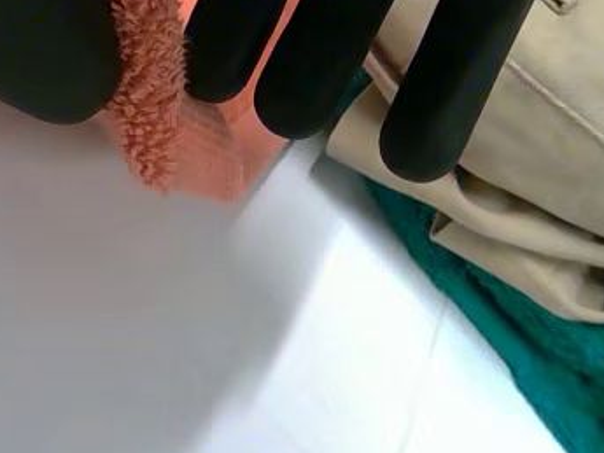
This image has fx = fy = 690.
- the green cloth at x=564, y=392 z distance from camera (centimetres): 25.8
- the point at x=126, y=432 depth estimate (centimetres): 15.1
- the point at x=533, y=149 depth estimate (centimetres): 20.7
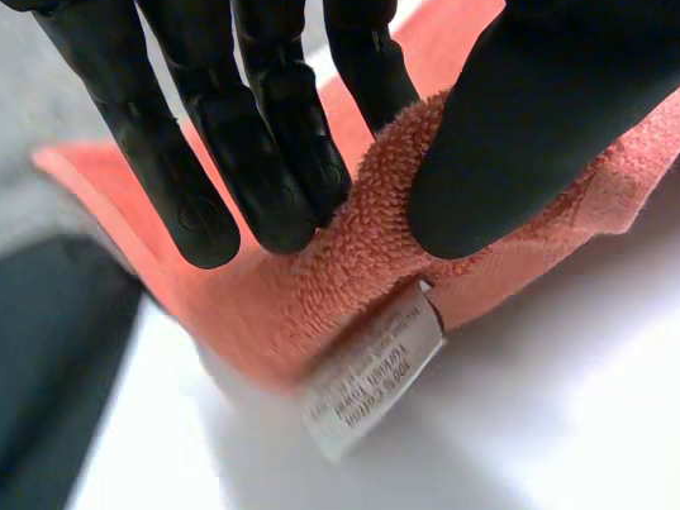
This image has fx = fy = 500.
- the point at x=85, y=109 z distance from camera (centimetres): 56.9
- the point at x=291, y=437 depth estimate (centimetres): 17.1
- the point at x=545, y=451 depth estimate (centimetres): 13.3
